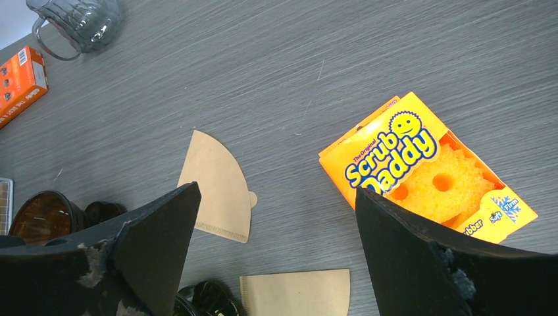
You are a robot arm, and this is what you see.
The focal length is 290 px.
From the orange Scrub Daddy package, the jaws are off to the left as seen in the photo.
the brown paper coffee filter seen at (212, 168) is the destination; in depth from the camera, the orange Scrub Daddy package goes farther
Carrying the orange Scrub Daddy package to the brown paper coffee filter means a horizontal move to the left in the frame.
